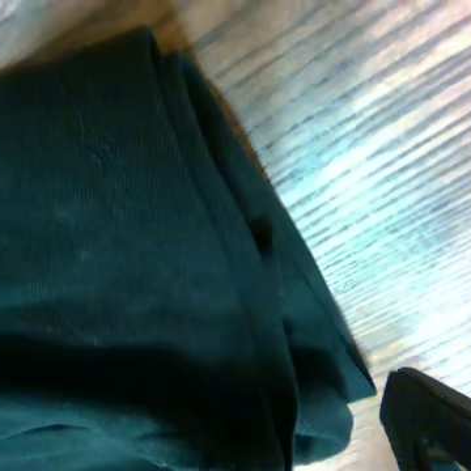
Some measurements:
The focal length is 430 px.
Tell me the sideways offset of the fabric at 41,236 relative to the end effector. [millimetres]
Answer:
41 mm to the left.
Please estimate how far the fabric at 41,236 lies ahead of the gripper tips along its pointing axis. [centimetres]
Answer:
It's 4 cm.
